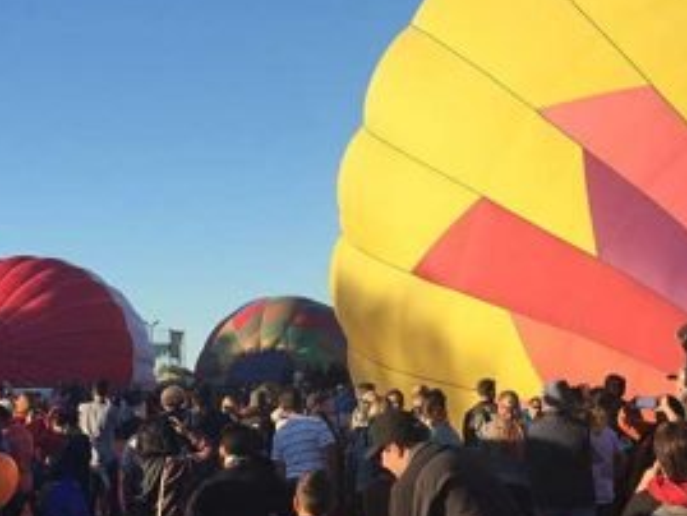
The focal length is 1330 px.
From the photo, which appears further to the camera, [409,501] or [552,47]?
[552,47]

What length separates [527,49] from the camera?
9.91 meters

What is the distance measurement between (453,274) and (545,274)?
3.18 feet

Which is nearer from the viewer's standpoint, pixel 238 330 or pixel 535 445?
pixel 535 445

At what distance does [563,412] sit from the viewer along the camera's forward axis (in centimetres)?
747

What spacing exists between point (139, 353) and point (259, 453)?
901 inches

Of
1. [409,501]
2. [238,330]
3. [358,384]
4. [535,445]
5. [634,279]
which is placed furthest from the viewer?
[238,330]

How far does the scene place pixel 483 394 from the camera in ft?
27.9

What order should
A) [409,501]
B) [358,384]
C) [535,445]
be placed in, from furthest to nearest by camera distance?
1. [358,384]
2. [535,445]
3. [409,501]

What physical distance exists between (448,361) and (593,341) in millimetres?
1572

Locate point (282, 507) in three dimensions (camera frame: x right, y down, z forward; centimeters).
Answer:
(-27, 109, 597)

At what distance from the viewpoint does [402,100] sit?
10940mm

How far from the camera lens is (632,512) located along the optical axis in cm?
501

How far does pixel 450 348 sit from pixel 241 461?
15.9 feet

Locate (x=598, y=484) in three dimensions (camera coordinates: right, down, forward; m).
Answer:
(1.45, 1.28, 7.65)

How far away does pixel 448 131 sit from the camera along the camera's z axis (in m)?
10.4

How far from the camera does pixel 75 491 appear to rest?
33.4ft

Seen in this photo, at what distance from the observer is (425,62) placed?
35.5ft

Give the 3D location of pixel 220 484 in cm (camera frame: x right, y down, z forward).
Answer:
(-52, 96, 581)

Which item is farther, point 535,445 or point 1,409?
point 1,409

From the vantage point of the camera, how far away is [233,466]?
19.3ft

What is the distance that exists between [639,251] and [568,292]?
632mm

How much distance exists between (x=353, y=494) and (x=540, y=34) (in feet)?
11.9
